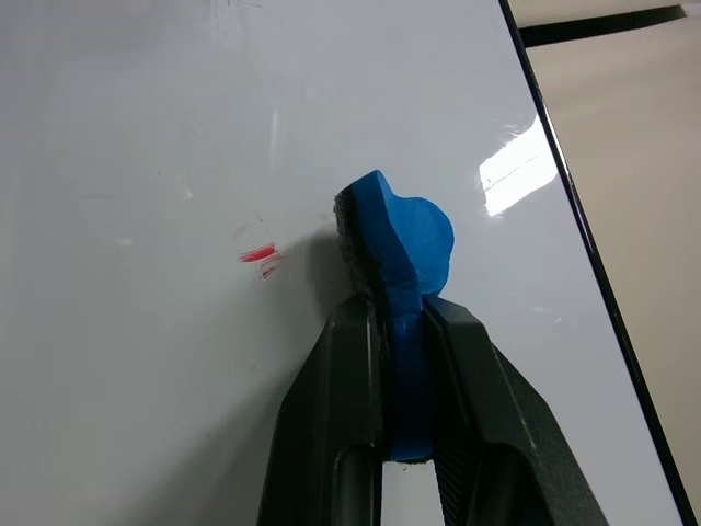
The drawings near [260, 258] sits 0.123 meters from the camera.
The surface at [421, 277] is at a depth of 0.099 meters.
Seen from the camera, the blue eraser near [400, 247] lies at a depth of 0.097 meters.
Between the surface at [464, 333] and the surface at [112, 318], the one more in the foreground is the surface at [464, 333].
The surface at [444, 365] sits 0.069 meters from the camera.
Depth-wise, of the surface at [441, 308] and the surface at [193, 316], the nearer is the surface at [441, 308].
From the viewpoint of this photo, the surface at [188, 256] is 0.119 meters away.
